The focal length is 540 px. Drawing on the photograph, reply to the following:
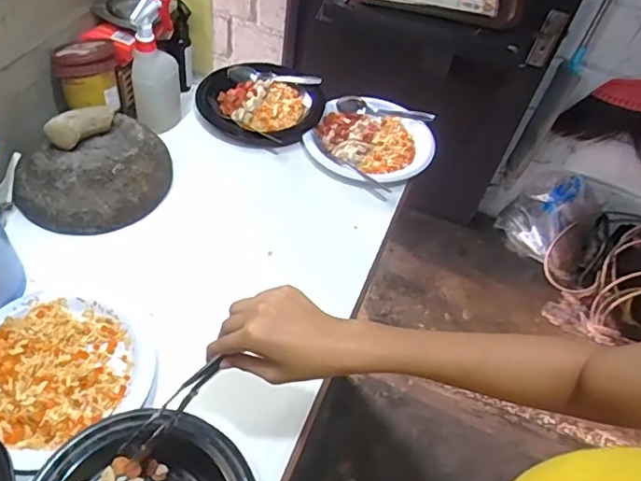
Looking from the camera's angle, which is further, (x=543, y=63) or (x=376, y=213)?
(x=543, y=63)

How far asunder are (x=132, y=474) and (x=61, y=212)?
0.374 meters

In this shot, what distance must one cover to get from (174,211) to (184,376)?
0.283 m

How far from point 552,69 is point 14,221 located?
56.05 inches

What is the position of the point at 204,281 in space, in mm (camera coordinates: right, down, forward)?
(-169, 60, 775)

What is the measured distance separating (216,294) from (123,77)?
393 millimetres

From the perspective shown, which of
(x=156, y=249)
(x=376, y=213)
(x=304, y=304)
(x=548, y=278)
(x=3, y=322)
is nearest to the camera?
(x=304, y=304)

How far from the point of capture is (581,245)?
1.831 metres

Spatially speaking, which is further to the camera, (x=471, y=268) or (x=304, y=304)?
(x=471, y=268)

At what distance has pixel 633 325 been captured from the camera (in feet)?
5.787

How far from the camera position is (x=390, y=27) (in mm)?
1390

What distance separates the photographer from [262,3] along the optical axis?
187.9cm

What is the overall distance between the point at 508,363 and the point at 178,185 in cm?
57.5

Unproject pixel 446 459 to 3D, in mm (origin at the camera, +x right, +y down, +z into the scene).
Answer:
(329, 575, 1453)

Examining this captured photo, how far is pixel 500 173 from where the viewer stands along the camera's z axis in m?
1.937

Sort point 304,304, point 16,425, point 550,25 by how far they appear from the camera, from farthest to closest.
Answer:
point 550,25
point 16,425
point 304,304

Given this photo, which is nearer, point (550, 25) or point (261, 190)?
point (261, 190)

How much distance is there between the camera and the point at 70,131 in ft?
2.421

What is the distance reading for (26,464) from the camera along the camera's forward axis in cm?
52.5

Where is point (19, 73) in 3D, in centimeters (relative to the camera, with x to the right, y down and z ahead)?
(-43.0, -23.9, 73.9)

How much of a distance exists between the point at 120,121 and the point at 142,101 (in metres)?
0.072

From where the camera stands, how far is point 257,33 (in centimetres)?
200.3

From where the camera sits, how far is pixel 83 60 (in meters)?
0.768
